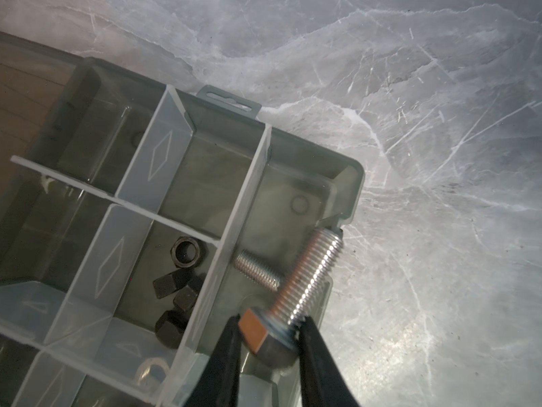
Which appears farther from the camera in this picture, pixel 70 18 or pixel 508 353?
pixel 70 18

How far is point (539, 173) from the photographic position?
0.199 m

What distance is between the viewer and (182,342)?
11.2cm

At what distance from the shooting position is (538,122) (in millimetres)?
208

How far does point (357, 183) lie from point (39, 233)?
0.756 ft

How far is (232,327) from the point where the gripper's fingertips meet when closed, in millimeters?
19

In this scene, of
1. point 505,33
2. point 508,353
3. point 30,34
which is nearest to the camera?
point 508,353

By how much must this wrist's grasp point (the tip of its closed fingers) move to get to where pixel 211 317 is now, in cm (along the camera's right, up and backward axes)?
(-4.3, -2.8, -7.3)

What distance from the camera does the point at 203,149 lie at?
0.616 ft

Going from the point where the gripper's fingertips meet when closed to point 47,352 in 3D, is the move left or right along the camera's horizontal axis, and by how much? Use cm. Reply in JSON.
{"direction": "left", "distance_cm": 10.5}

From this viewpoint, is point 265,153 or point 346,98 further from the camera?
point 346,98

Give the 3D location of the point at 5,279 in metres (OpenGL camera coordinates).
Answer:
(-0.170, -0.046, -0.146)

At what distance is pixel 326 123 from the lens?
0.200 m

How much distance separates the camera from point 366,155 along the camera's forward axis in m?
0.196

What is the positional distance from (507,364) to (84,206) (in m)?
0.340

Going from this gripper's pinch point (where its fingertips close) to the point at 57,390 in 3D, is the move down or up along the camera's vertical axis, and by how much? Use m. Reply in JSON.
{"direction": "down", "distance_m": 0.051}

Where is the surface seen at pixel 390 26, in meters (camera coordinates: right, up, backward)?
(0.116, 0.161, -0.219)

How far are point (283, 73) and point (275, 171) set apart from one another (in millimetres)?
89

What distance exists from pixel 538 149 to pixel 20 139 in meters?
0.445

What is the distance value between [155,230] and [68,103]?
9.5cm

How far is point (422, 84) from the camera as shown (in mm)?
210

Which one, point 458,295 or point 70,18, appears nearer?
point 458,295

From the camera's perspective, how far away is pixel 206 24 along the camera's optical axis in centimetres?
21.2

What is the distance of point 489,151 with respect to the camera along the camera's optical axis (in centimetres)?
20.1

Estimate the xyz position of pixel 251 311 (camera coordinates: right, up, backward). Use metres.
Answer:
(-0.007, -0.037, -0.085)

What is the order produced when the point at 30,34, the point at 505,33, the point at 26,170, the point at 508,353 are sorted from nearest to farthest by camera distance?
the point at 26,170 → the point at 508,353 → the point at 30,34 → the point at 505,33

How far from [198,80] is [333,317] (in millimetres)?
217
